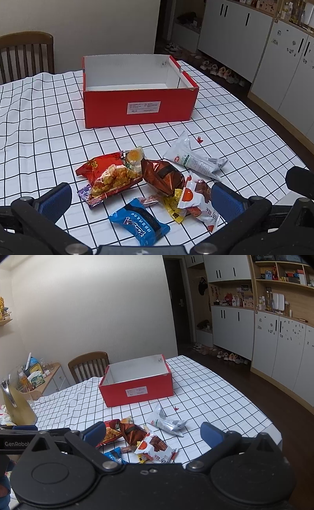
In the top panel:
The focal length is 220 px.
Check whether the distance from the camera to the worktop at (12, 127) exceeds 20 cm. yep
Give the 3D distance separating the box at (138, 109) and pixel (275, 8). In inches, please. 83.6 in
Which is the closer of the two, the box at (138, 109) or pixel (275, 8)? the box at (138, 109)
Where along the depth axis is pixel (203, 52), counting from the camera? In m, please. 2.847 m
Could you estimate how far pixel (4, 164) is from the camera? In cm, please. 38.6 cm
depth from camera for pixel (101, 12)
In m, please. 1.218 m
